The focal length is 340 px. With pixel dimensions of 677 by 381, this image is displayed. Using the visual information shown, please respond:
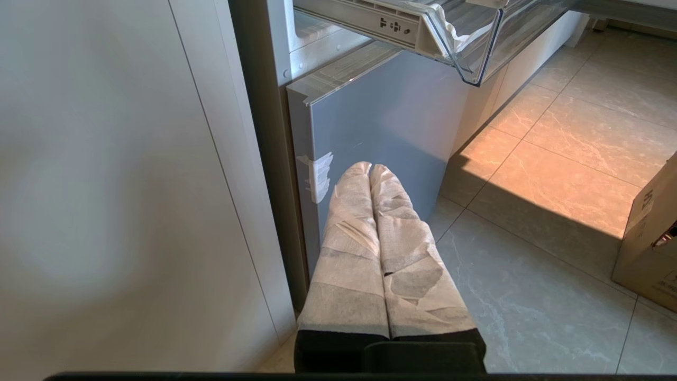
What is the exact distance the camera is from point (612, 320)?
1.050 m

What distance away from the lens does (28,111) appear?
0.290 meters

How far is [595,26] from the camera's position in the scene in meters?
2.472

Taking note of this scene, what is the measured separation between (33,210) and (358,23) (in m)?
0.398

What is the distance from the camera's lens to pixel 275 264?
0.740 metres

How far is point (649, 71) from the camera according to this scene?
2.057 m

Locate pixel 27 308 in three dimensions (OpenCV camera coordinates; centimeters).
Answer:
(-32.3, 12.4, 37.1)

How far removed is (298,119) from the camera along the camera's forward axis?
48.1cm

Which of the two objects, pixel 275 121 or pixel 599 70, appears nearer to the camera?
pixel 275 121

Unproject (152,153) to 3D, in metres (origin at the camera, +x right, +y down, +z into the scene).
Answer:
(-0.205, -0.043, 0.395)

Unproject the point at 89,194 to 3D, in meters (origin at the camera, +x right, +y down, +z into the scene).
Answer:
(-0.254, 0.003, 0.362)

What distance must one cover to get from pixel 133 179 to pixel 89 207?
5.1 centimetres

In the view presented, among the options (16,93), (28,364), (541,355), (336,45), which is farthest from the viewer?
(541,355)

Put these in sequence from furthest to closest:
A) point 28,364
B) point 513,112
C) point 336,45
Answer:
point 513,112 → point 336,45 → point 28,364

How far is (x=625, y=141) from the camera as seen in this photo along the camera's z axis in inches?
63.86

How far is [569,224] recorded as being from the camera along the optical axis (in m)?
1.298

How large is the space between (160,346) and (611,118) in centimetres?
215.9

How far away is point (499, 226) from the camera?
1289 mm

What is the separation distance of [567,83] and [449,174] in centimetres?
111.7

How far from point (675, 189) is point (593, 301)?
422 mm

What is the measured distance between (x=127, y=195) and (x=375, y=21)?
34.9 centimetres

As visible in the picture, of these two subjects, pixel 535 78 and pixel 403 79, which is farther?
pixel 535 78

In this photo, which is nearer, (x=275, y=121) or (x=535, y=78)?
(x=275, y=121)
